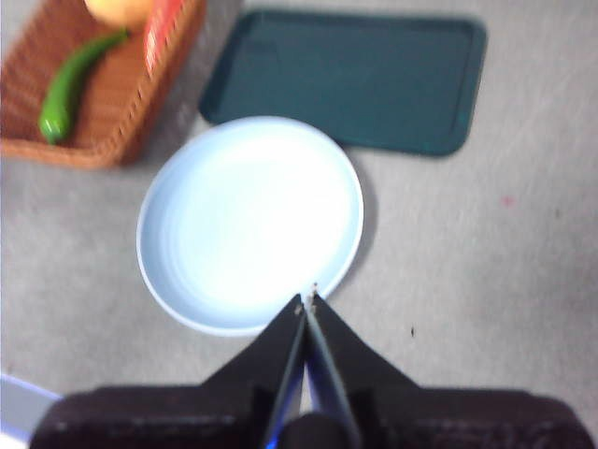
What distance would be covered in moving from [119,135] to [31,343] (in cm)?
20.2

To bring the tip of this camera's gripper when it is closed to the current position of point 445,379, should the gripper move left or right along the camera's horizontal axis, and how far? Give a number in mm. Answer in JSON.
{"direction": "right", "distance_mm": 98}

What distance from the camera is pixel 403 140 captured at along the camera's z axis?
380mm

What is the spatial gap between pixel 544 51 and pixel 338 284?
29.1 cm

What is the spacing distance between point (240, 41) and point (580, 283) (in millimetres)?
401

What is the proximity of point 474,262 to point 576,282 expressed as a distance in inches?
2.82

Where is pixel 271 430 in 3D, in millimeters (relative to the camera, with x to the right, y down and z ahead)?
(-6, 36, 74)

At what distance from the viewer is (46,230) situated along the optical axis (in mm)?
423

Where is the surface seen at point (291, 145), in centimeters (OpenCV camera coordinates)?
(-1.5, -7.4, 40.2)

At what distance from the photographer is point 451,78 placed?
0.397 meters

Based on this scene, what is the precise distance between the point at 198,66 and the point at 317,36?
13.6 cm

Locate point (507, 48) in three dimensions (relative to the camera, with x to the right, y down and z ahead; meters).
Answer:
(0.191, -0.166, 0.403)

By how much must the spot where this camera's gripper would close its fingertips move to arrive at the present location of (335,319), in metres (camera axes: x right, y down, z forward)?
(0.007, -0.004, -0.013)

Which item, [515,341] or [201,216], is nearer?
[515,341]

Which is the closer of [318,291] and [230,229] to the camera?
[318,291]

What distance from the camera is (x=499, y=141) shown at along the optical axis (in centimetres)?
36.7

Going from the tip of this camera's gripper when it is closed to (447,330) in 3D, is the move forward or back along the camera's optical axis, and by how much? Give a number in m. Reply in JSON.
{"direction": "forward", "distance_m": 0.192}

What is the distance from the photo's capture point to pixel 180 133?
1.443 feet

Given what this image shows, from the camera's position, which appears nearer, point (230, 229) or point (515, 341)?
point (515, 341)

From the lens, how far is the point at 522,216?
0.338m

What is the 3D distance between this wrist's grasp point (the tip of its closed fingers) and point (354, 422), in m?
0.055

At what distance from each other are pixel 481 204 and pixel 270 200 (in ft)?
0.597

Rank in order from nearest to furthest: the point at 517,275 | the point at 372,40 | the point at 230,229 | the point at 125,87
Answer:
1. the point at 517,275
2. the point at 230,229
3. the point at 372,40
4. the point at 125,87

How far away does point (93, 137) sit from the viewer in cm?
44.8

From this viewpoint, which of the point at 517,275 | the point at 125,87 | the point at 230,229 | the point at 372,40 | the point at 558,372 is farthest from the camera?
the point at 125,87

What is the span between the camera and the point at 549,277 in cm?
31.6

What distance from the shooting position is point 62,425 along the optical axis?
52 mm
